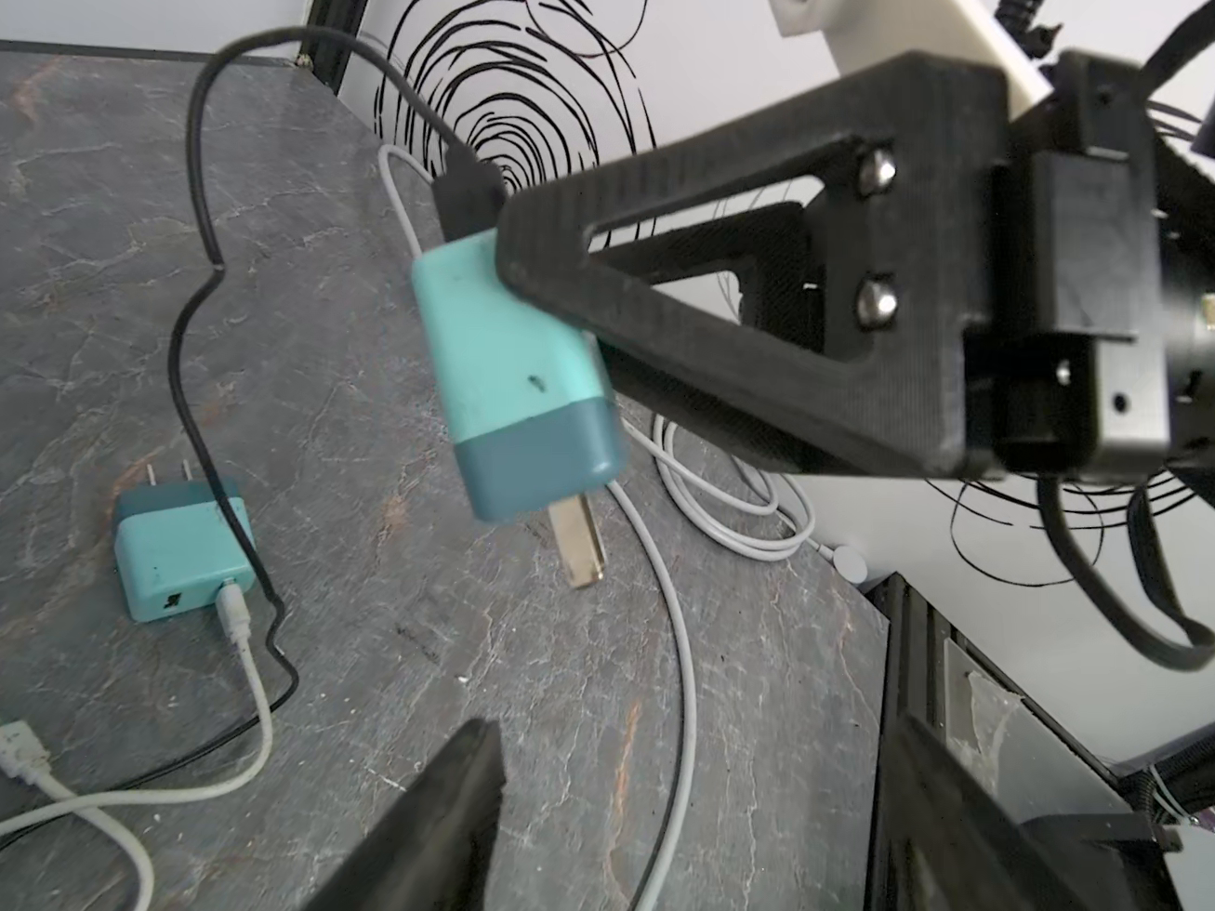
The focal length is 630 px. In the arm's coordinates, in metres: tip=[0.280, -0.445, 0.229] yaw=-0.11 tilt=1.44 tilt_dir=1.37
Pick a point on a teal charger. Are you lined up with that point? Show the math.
Teal charger: pixel (514, 372)
Spot straight below the gripper: below the picture
Gap right in the picture ≈ -0.044 m
Gap up in the picture ≈ 0.037 m
Picture right, in the arm's axes = (cos(yaw), sin(yaw)) = (cos(-0.11), sin(-0.11)) = (0.994, -0.110)
Picture up, in the arm's axes = (-sin(yaw), cos(yaw)) = (0.110, 0.994)
Move = gap right × picture right + gap up × picture up = -0.044 × (0.994, -0.110) + 0.037 × (0.110, 0.994) = (-0.040, 0.042) m
Target = tip + move = (0.280, -0.445) + (-0.040, 0.042) = (0.240, -0.403) m
Distance to move = √((-0.040)² + 0.042²) = 0.058 m
Lined up (within 0.02 m)? 0.058 ≥ 0.02, so no
